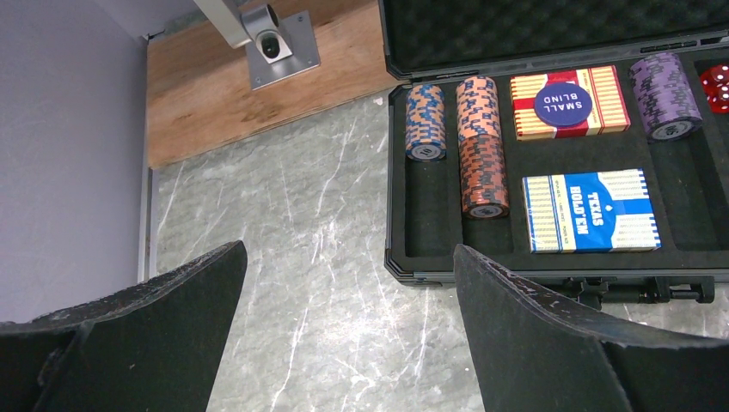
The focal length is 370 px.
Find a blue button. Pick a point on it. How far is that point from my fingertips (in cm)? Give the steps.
Where the fingertips would meet: pixel (348, 251), depth ≈ 14.9 cm
Blue button: pixel (563, 102), depth ≈ 33.0 cm
Forward = object depth - fingertip depth = 33.0 - 14.9 = 18.1 cm
Right of the fingertips ≈ 18.5 cm
Down from the fingertips ≈ -11.2 cm
Total distance = √(forward² + right² + down²) = √(18.1² + 18.5² + (-11.2)²) = 28.2 cm
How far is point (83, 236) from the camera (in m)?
0.454
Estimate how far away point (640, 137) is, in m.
0.313
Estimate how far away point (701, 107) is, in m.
0.309
